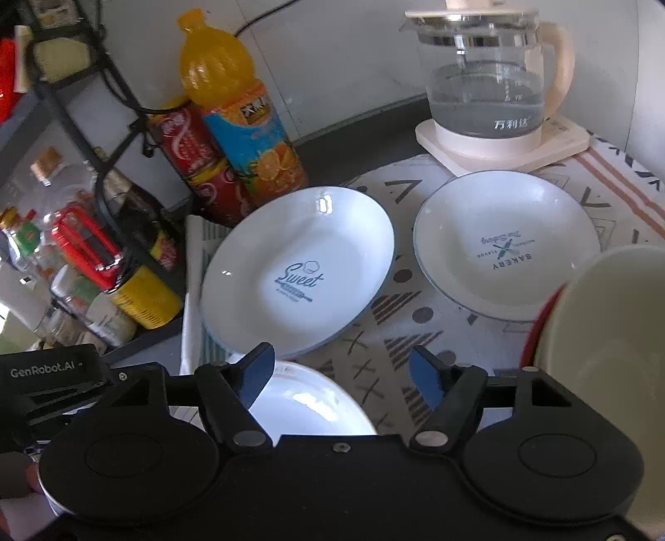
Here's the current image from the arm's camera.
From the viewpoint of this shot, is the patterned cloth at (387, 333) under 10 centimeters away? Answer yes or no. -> no
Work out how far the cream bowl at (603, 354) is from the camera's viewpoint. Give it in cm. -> It's 13.6 centimeters away.
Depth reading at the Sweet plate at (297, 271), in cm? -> Estimated at 32.1 centimeters.
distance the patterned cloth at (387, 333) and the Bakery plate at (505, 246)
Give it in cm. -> Around 13.8 centimeters.
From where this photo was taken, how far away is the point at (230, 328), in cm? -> 27.8 centimeters or so.
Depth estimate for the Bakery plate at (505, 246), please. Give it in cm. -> The depth is 26.0 centimeters.
